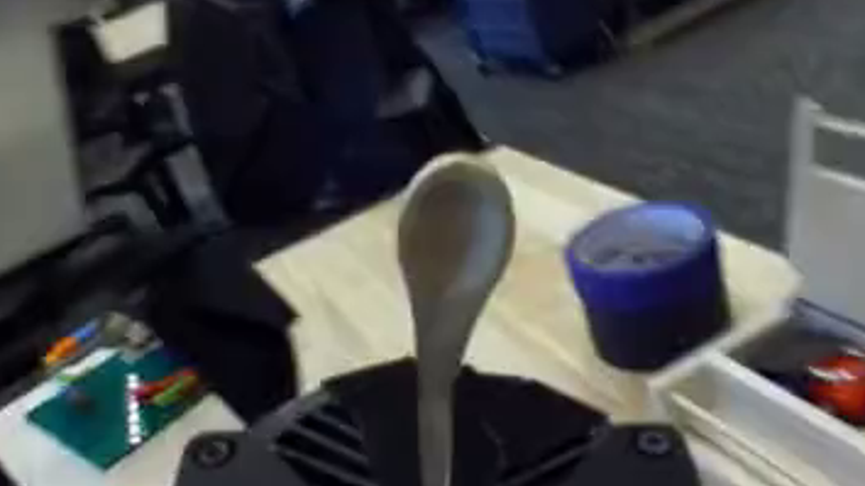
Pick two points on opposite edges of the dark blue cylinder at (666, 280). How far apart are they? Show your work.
True size ~ 8.7 cm
Edge pixels: (585, 309), (721, 262)
Apparent size = sqrt((721 - 585)**2 + (309 - 262)**2) = 144 px
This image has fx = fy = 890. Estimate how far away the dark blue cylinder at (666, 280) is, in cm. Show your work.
Distance from the camera = focal length * true size / apparent size = 890 * 8.7 / 144 = 53.8 cm
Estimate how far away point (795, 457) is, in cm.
45.8
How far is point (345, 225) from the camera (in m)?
0.93
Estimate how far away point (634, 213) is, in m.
0.60
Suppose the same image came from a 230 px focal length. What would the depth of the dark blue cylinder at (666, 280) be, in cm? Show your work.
Distance from the camera = focal length * true size / apparent size = 230 * 8.7 / 144 = 13.9 cm
